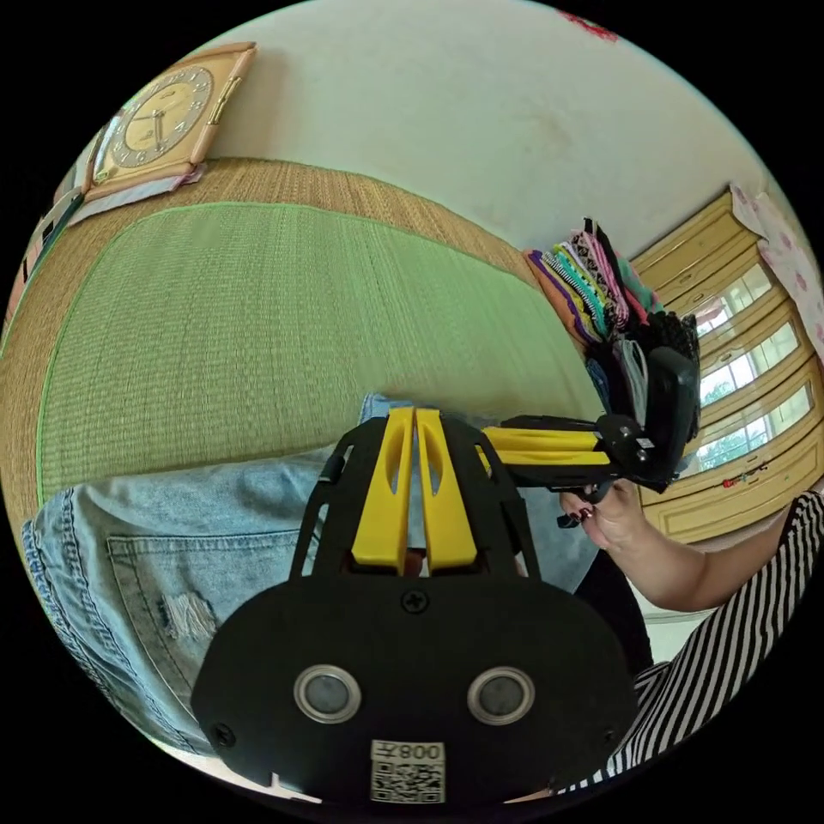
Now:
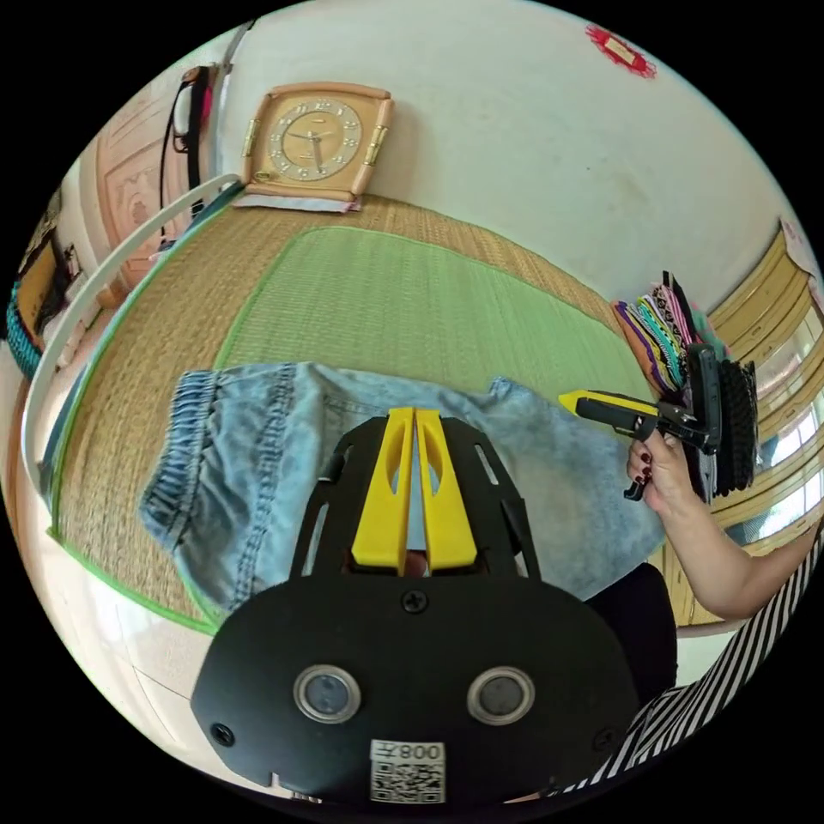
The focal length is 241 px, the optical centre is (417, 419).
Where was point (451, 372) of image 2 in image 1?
[294, 405]
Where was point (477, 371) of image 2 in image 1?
[338, 388]
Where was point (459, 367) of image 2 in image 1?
[307, 391]
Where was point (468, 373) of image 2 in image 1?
[323, 398]
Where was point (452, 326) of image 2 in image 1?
[296, 321]
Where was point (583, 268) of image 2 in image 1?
[490, 215]
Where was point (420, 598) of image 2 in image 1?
on the gripper
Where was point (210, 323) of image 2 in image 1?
out of view
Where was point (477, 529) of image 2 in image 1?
on the gripper
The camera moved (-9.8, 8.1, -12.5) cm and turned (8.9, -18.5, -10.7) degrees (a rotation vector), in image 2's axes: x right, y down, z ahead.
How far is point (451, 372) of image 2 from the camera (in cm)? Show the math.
Match in image 1: (294, 405)
Lens distortion: too large to triangulate
Depth by eye ≈ 37.5 cm
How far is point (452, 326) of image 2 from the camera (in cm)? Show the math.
Match in image 1: (296, 321)
Lens distortion: too large to triangulate
Depth by eye ≈ 41.9 cm
